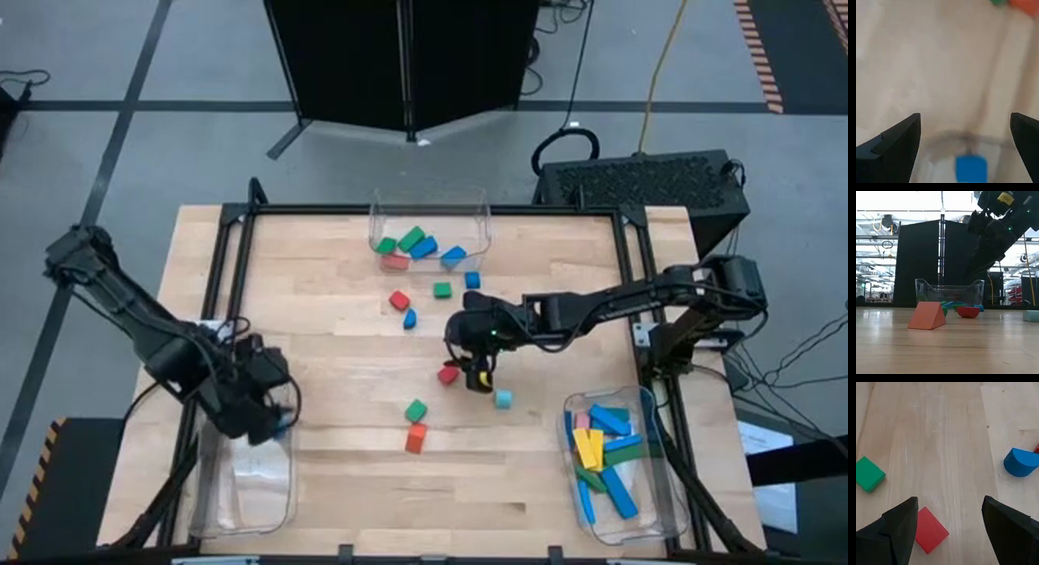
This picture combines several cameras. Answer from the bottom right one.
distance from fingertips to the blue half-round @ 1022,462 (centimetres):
12.4
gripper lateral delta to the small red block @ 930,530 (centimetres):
1.7 left
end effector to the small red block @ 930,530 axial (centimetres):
4.2
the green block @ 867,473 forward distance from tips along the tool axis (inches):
3.5
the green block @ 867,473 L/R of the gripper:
left
